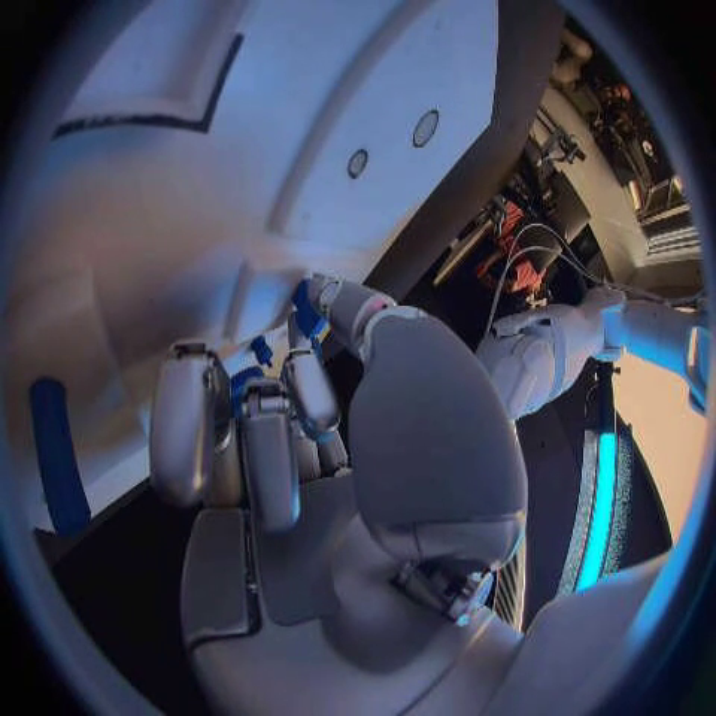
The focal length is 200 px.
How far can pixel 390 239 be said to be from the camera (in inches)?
7.67

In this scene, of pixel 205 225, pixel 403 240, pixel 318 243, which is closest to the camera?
pixel 205 225

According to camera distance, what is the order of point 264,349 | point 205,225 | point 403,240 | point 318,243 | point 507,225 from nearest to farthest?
point 205,225 → point 318,243 → point 264,349 → point 403,240 → point 507,225

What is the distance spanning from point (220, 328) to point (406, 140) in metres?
0.138

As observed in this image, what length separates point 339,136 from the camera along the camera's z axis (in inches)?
2.43

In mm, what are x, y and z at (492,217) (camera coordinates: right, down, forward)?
(934, -744, 1016)

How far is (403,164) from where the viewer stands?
0.101m

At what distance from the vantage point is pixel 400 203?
0.141 m

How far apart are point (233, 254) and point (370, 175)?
0.255 feet

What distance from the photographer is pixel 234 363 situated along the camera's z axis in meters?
0.151

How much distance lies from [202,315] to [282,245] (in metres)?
0.051

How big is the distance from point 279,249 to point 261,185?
0.034m

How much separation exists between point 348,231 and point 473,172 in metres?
0.228

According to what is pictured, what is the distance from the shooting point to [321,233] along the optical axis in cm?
10.7

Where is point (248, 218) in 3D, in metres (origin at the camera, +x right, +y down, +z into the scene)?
(-0.043, -0.046, 0.070)

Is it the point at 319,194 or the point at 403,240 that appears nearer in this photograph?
the point at 319,194

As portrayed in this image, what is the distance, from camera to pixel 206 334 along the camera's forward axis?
9.8cm

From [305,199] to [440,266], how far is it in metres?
1.686

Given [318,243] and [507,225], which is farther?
[507,225]

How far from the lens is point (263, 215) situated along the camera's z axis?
0.244 ft

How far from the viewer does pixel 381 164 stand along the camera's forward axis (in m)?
0.090

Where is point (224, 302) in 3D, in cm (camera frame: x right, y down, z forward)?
(-6.7, -2.4, 9.3)

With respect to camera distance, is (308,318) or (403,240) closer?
(308,318)
